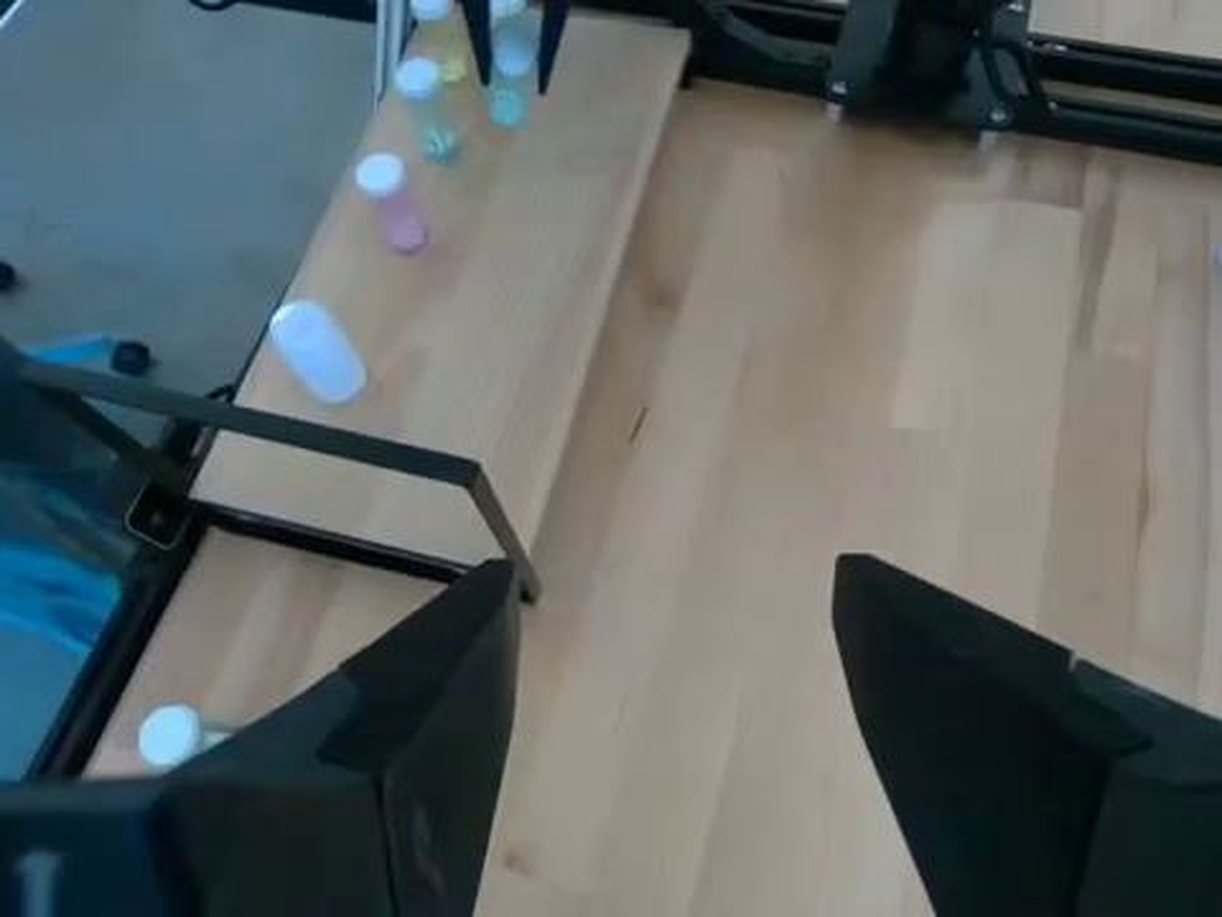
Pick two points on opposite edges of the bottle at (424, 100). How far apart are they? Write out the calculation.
Actual size: about 6.8 cm
Edges: (411, 58), (443, 163)
Size in pixels = sqrt((443 - 411)^2 + (163 - 58)^2) = 110 px
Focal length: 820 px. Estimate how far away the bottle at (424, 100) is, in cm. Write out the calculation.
Depth = focal length * actual size / size in pixels = 820 * 6.8 / 110 = 50.7 cm
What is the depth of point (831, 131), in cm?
58.9
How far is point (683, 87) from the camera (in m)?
0.61
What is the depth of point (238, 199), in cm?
173.7
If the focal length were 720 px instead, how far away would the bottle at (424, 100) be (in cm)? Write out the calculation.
Depth = focal length * actual size / size in pixels = 720 * 6.8 / 110 = 44.5 cm
